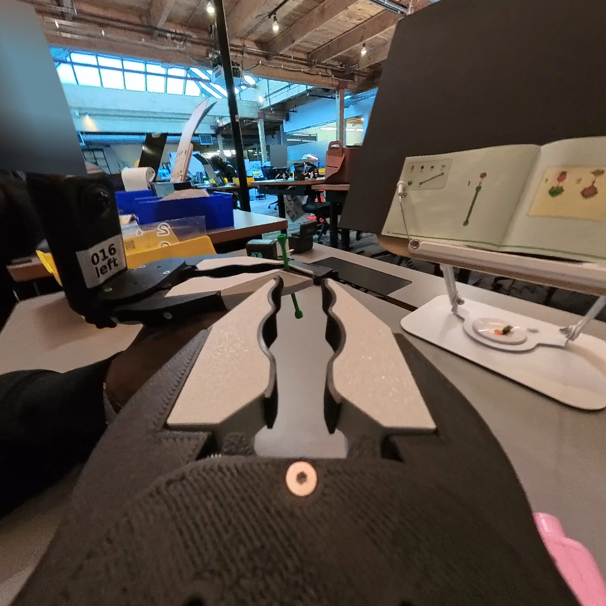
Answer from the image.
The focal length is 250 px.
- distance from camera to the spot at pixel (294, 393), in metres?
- 0.29 metres
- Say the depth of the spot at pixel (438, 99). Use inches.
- 12 inches
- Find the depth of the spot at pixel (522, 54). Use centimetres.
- 25 centimetres
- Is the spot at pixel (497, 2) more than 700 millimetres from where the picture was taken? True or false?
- False
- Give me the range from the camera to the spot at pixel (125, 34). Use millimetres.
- 4438 millimetres
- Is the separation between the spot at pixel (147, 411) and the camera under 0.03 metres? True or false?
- False
